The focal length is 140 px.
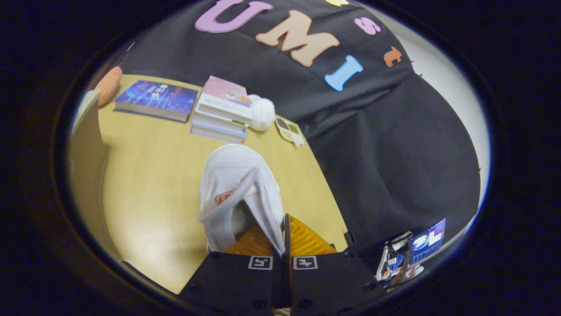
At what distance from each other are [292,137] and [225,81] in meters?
0.406

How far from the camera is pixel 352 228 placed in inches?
35.39

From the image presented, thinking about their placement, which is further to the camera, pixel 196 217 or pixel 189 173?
pixel 189 173

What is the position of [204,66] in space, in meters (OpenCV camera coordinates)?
(-0.363, -0.507, 0.430)

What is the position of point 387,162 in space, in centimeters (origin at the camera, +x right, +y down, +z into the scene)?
(71.5, -0.9, 81.2)

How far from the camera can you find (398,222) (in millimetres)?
696

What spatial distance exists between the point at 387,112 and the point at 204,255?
1.294 meters

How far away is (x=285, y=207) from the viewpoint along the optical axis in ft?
1.223

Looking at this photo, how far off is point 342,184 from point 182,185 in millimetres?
1004

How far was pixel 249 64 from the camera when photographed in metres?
0.511

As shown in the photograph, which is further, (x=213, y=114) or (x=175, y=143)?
(x=213, y=114)

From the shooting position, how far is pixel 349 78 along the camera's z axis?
70.3 cm

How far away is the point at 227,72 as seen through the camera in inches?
20.09

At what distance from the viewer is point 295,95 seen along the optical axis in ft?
2.458

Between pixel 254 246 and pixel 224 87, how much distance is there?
1.666 ft

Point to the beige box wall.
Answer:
[87,162]

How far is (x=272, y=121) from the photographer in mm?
500

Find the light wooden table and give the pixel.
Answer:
(149, 175)

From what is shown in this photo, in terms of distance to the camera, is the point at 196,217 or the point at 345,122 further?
the point at 345,122
